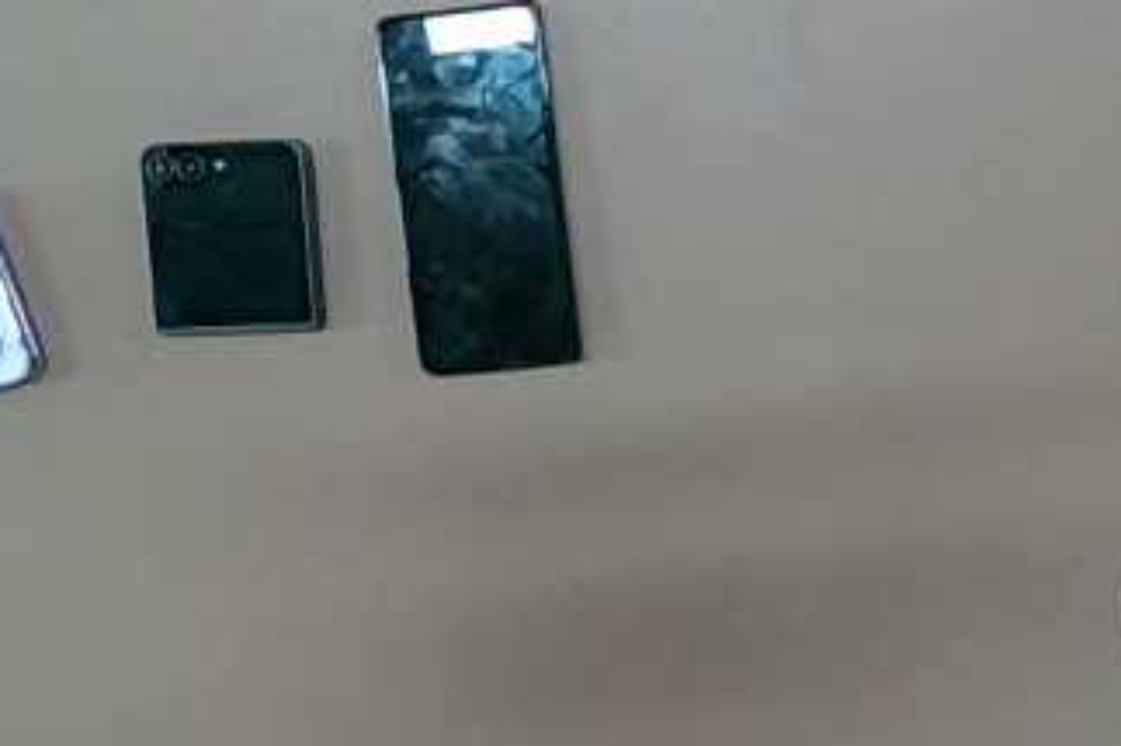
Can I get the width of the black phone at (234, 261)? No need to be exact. 3 inches.
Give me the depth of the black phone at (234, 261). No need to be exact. 23 inches.
